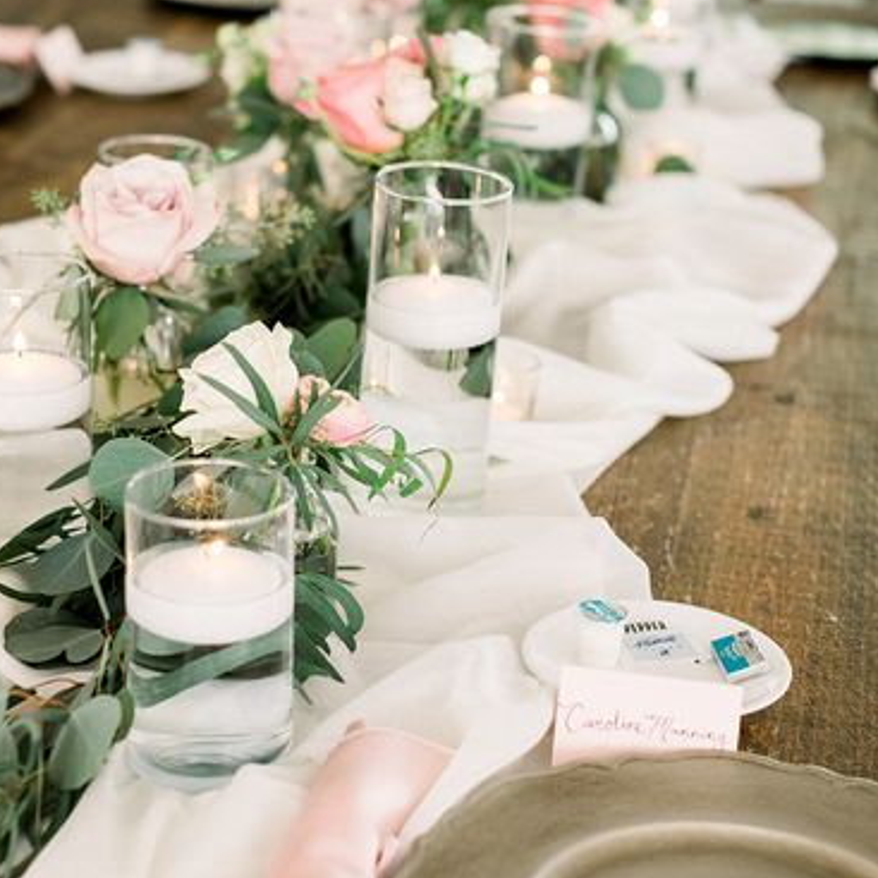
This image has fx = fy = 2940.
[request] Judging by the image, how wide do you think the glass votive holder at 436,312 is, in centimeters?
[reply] 7.7
